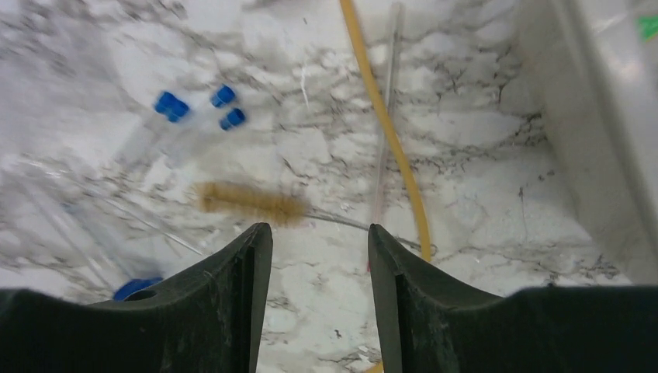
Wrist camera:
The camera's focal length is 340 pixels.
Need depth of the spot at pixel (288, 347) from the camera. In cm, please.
32.1 centimeters
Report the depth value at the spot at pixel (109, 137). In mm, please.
306 millimeters
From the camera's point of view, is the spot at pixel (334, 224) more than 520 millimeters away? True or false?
false
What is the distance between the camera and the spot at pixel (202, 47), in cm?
26.9 centimeters
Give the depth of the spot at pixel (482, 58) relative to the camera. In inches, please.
9.1 inches
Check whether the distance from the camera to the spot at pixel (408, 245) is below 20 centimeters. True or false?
false
